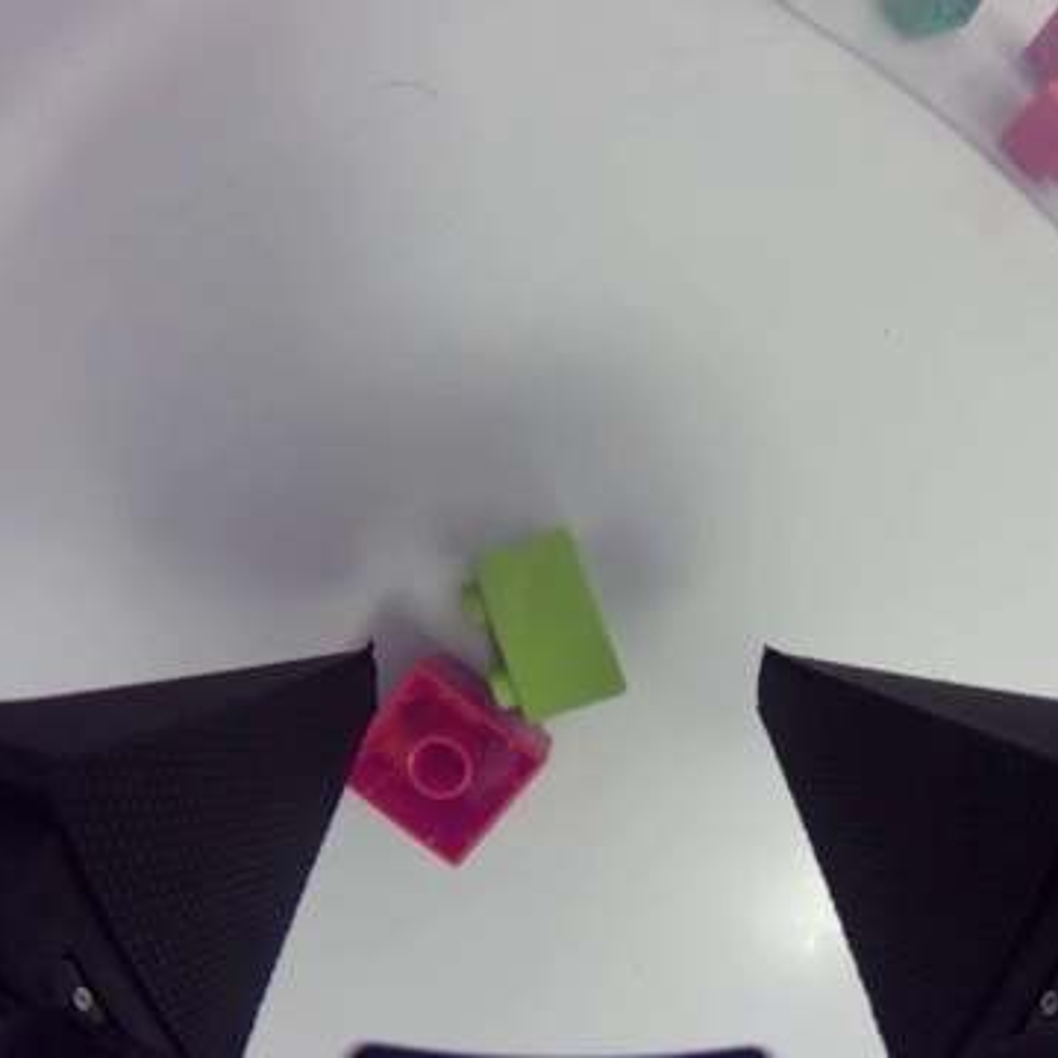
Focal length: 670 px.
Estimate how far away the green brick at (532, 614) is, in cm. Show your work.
Real size ≈ 3.1 cm
Edge pixels: (508, 544), (567, 710)
Size in the image = sqrt((567 - 508)^2 + (710 - 544)^2) = 176 px
Distance = focal length * real size / size in the image = 670 * 3.1 / 176 = 11.8 cm
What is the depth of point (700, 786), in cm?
14.1
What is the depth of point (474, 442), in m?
0.152
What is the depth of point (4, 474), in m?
0.155
